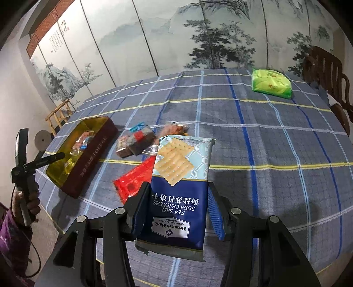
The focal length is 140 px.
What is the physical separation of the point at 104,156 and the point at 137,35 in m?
1.073

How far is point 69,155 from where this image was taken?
1.173 ft

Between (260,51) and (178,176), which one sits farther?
(260,51)

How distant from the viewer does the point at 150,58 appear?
3.142 ft

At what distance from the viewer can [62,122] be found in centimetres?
239.1

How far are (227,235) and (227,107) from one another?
12.62 inches

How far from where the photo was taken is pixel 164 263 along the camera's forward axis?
0.457 ft

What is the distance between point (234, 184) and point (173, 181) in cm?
12.8

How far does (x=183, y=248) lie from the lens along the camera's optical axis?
0.080m

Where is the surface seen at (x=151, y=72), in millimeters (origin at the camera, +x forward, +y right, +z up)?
(1067, -232, 692)

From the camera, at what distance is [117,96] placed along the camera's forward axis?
1.851ft

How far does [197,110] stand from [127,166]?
21.9 centimetres

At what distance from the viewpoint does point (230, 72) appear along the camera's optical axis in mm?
473

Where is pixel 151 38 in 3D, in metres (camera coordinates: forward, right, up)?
(0.812, -0.209, 0.887)

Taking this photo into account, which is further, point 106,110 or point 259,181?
point 106,110

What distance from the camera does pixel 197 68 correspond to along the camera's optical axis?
963 millimetres

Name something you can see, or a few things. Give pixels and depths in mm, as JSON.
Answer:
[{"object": "cracker pack", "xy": [180, 183], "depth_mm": 109}]
